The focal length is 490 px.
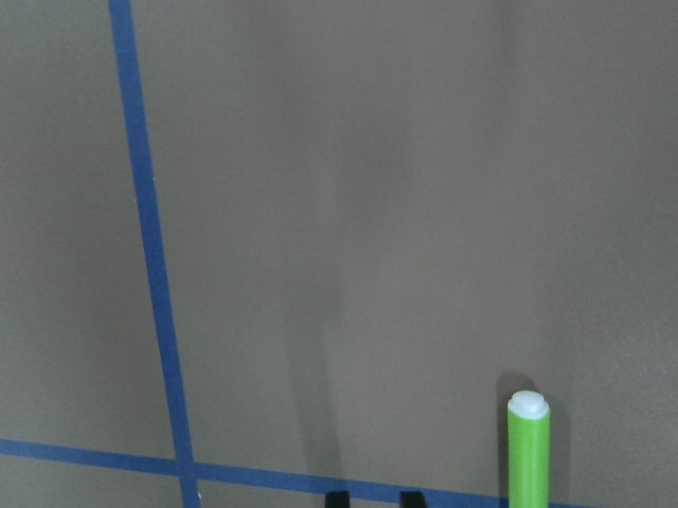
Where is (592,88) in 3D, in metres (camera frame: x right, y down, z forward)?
(0.089, -0.059, 0.172)

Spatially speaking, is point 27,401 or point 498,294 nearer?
point 498,294

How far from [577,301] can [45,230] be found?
243 mm

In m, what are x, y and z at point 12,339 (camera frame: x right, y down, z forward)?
(-0.175, 0.045, 0.262)

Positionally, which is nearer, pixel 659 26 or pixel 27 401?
pixel 659 26

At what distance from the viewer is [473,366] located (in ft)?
0.682

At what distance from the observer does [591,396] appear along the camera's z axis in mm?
200

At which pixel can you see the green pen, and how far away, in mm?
(527, 455), 201 mm

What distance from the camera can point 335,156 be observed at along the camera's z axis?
0.199 meters

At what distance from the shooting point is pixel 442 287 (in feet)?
0.663

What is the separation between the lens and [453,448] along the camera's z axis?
0.220 metres

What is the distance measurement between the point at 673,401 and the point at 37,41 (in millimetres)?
306

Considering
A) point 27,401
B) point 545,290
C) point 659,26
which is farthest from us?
point 27,401

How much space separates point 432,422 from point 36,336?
207mm

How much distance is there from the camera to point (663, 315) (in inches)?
7.31

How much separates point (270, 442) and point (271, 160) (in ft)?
0.449

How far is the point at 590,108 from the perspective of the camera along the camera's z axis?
174 mm

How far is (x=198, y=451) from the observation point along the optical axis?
0.831 ft
